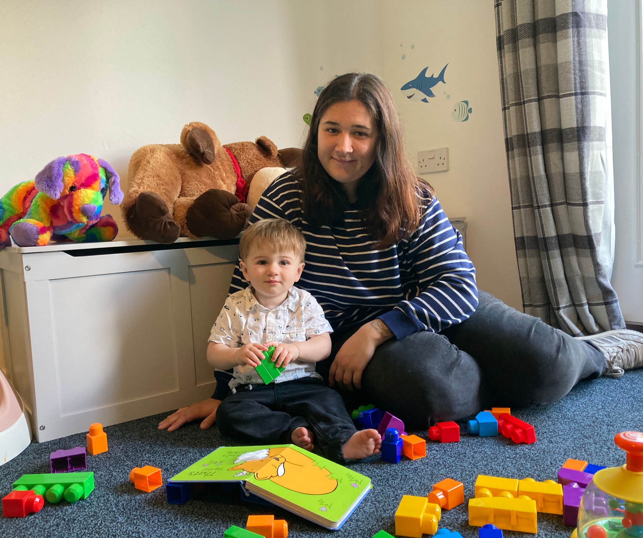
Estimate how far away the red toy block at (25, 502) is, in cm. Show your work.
Opposite edges: (2, 503), (44, 502)
Actual span ~ 6.8 cm
Span in the image = sqrt((44 - 2)**2 + (503 - 502)**2) = 42 px
Focal length ~ 520 px
Depth = focal length * actual span / span in the image = 520 * 6.8 / 42 = 84.2 cm
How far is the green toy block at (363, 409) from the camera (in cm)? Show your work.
Opposite edges: (351, 417), (373, 404)
Actual span ~ 5.8 cm
Span in the image = sqrt((373 - 351)**2 + (417 - 404)**2) = 26 px
Depth = focal length * actual span / span in the image = 520 * 5.8 / 26 = 116.0 cm
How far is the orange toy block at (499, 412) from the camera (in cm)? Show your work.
Opposite edges: (492, 414), (509, 407)
Actual span ~ 4.1 cm
Span in the image = sqrt((509 - 492)**2 + (414 - 407)**2) = 18 px
Depth = focal length * actual span / span in the image = 520 * 4.1 / 18 = 118.4 cm
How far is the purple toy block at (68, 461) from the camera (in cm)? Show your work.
Opposite edges: (50, 461), (86, 458)
Actual span ~ 6.9 cm
Span in the image = sqrt((86 - 50)**2 + (461 - 458)**2) = 36 px
Depth = focal length * actual span / span in the image = 520 * 6.9 / 36 = 99.7 cm
